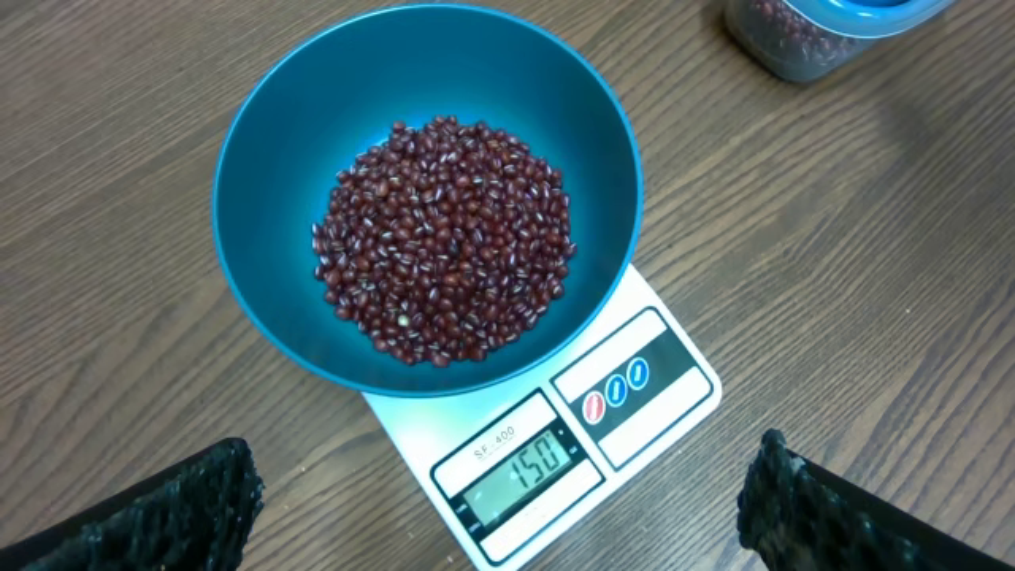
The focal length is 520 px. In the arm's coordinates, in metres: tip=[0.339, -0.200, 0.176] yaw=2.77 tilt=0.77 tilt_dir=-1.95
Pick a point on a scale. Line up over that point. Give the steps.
Scale: pixel (524, 449)
Spot straight below the gripper: (504, 460)
Error right in the picture ≈ 0.010 m
Error up in the picture ≈ 0.005 m
Picture right, in the arm's axes = (cos(yaw), sin(yaw)) = (cos(2.77), sin(2.77)) = (-0.932, 0.363)
Picture up, in the arm's axes = (-sin(yaw), cos(yaw)) = (-0.363, -0.932)
Move = error right × picture right + error up × picture up = 0.010 × (-0.932, 0.363) + 0.005 × (-0.363, -0.932) = (-0.011, -0.001) m
Goal = tip + move = (0.339, -0.200) + (-0.011, -0.001) = (0.328, -0.201) m
Length of the move = √((-0.011)² + (-0.001)²) = 0.011 m
Lined up to begin with (within 0.02 m)? 0.011 < 0.02, so yes
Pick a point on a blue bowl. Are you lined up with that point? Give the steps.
Blue bowl: pixel (409, 64)
Spot straight below the gripper: (504, 460)
Error right in the picture ≈ -0.046 m
Error up in the picture ≈ 0.179 m
Picture right, in the arm's axes = (cos(yaw), sin(yaw)) = (cos(2.77), sin(2.77)) = (-0.932, 0.363)
Picture up, in the arm's axes = (-sin(yaw), cos(yaw)) = (-0.363, -0.932)
Move = error right × picture right + error up × picture up = -0.046 × (-0.932, 0.363) + 0.179 × (-0.363, -0.932) = (-0.022, -0.184) m
Goal = tip + move = (0.339, -0.200) + (-0.022, -0.184) = (0.317, -0.384) m
Length of the move = √((-0.022)² + (-0.184)²) = 0.185 m
Lined up (within 0.02 m)? 0.185 ≥ 0.02, so no
